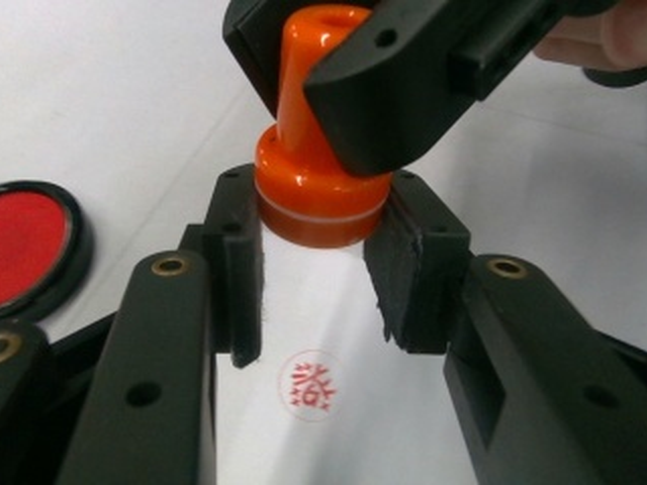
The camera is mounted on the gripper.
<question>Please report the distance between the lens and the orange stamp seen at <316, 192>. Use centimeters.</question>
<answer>The depth is 8.3 cm.</answer>
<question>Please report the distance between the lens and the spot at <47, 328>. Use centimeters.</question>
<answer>The depth is 16.0 cm.</answer>
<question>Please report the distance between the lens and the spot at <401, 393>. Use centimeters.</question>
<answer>The depth is 14.9 cm.</answer>
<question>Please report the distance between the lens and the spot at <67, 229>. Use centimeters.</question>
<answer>The depth is 16.8 cm.</answer>
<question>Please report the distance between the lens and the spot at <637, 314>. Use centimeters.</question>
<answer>The depth is 16.5 cm.</answer>
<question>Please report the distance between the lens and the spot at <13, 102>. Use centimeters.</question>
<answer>The depth is 23.0 cm.</answer>
